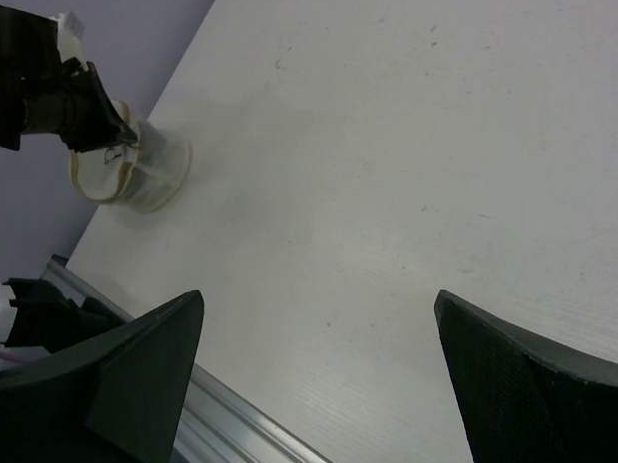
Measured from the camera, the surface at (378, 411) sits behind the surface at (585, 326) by 6.1 cm.
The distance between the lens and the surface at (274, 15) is 71.5 cm.
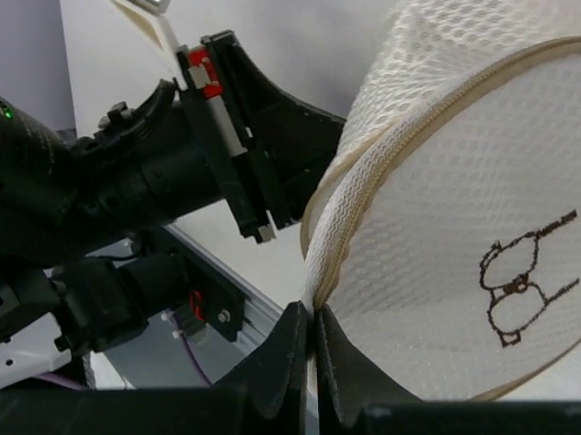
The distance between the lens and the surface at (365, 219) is 13.3 cm.
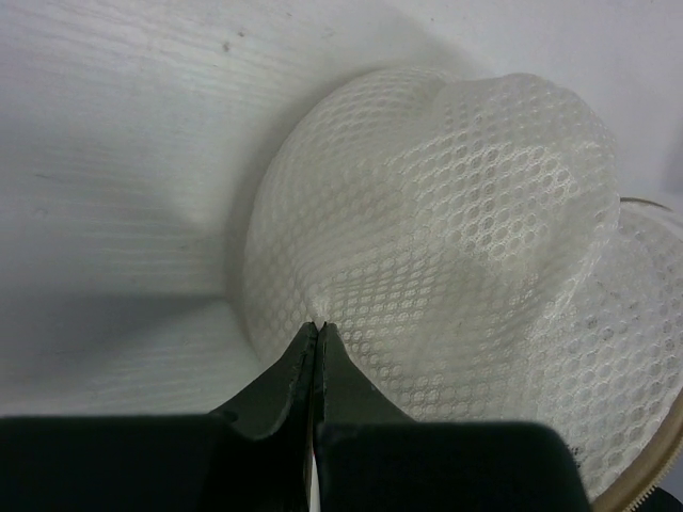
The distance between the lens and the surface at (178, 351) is 15.5 cm.
